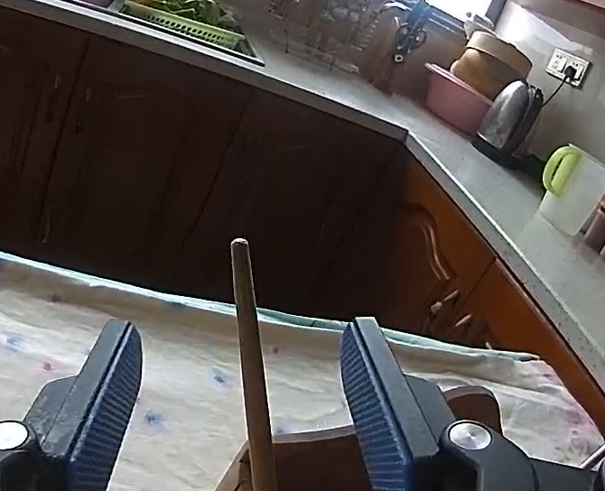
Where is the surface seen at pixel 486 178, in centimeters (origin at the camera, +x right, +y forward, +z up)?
(40.1, 116.1, 13.8)

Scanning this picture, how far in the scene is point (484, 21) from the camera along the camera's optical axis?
5.750 ft

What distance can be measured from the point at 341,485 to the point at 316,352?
0.929 feet

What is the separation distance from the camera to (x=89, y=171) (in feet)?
3.781

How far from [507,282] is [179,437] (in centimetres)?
63.5

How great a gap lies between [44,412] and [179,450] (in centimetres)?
27.3

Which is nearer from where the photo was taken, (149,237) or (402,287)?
(402,287)

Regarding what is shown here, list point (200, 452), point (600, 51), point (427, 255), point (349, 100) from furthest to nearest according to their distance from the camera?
point (600, 51)
point (349, 100)
point (427, 255)
point (200, 452)

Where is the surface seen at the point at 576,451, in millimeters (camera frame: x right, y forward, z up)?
(294, 513, -222)

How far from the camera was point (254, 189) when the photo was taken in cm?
124.9

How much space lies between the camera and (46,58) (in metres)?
0.988

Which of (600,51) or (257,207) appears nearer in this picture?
(257,207)

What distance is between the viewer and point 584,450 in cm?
51.7

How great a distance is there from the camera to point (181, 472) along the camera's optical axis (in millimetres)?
321

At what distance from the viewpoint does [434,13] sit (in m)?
1.826

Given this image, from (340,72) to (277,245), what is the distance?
54.4cm

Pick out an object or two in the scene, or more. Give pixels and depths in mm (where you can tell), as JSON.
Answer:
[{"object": "grey kitchen counter", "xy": [333, 92], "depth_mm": 1240}, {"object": "long brown wooden stick handle", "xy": [250, 347]}]

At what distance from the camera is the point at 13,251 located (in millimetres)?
1219
